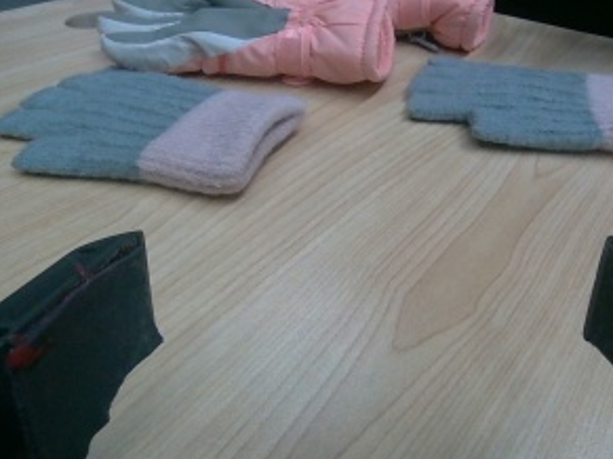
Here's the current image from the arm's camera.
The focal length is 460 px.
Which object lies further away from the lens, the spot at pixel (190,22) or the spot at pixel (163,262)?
The spot at pixel (190,22)
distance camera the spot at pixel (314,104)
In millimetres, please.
Around 280 mm
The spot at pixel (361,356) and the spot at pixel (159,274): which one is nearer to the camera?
The spot at pixel (361,356)
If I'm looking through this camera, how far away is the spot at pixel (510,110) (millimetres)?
Around 250 mm
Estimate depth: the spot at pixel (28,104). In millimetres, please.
Around 265 mm
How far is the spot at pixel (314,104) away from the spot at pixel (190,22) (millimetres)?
Around 100 mm
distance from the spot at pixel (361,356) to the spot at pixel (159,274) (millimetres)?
Around 82 mm
